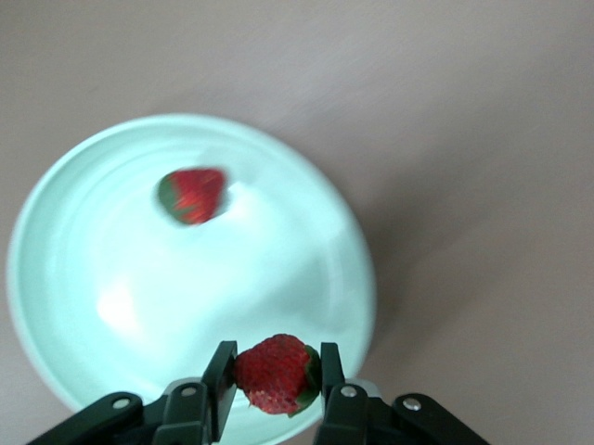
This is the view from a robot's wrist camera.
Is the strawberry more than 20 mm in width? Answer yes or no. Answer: Yes.
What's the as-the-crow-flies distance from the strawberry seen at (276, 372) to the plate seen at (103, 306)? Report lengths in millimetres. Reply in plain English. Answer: Between the strawberry and the plate, the distance is 135 mm.
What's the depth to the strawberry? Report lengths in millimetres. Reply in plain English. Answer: In this image, the depth of the strawberry is roughly 139 mm.
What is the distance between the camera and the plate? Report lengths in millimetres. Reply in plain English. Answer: The plate lies at roughly 216 mm from the camera.
